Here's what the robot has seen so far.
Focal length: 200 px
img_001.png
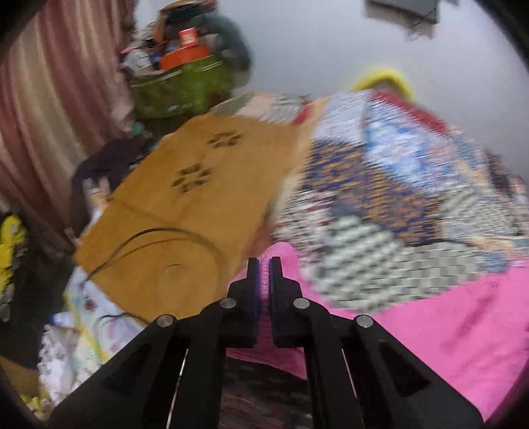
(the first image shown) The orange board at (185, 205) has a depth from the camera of 0.322 metres.
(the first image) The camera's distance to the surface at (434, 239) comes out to 0.231 metres.
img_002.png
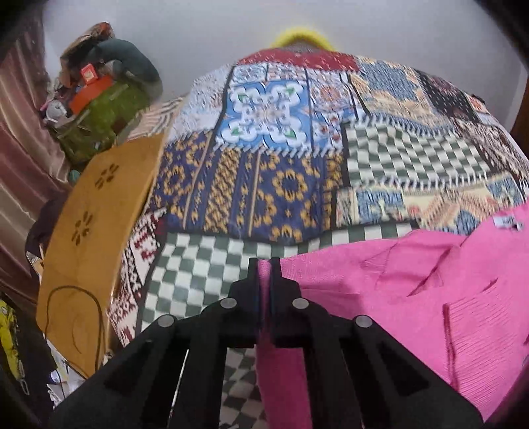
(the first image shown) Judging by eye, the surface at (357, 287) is 0.203 metres from the camera.
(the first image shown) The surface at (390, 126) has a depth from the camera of 0.343 metres.
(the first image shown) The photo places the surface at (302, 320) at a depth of 0.076 metres.
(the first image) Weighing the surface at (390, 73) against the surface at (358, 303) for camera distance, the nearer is the surface at (358, 303).
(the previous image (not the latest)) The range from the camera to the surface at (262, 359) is 0.100 metres.
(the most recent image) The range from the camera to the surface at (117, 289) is 0.206 metres.
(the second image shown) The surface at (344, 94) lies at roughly 0.256 metres from the camera.
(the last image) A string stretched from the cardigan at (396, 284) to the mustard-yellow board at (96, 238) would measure 0.412 metres.
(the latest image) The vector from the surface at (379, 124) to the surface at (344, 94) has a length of 0.078 metres.
